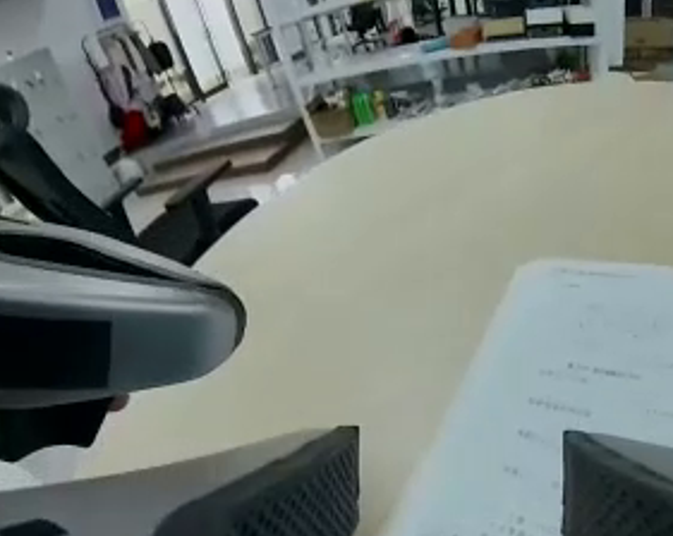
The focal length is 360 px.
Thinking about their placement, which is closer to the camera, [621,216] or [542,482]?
[542,482]

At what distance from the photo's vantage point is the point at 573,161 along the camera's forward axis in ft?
0.991

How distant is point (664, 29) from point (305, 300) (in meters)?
3.232

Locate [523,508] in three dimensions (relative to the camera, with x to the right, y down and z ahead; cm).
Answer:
(7.3, 10.6, 12.5)

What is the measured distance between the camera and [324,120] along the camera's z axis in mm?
2453

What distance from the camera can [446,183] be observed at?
351mm

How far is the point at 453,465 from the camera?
0.154 m

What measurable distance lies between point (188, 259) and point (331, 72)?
168.0 centimetres

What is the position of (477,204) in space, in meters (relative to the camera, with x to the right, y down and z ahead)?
(0.124, -0.058, 0.303)

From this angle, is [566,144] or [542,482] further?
[566,144]

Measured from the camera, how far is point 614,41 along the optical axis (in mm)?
1584

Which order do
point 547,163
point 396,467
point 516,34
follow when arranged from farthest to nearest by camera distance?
point 516,34 > point 547,163 > point 396,467

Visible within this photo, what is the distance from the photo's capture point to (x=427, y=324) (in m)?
0.225

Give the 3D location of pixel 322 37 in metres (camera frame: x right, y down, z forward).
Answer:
(-0.198, -1.752, 2.557)

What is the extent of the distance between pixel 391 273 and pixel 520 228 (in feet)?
0.360

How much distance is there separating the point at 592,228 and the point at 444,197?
0.477ft

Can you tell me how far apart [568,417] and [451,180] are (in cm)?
26.9

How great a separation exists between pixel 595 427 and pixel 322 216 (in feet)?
1.042

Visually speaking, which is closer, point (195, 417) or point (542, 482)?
point (542, 482)

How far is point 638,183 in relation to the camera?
0.240 meters

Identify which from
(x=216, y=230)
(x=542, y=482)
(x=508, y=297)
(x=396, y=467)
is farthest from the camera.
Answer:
(x=216, y=230)

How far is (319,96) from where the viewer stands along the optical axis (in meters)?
2.510

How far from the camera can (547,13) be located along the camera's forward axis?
1.473m
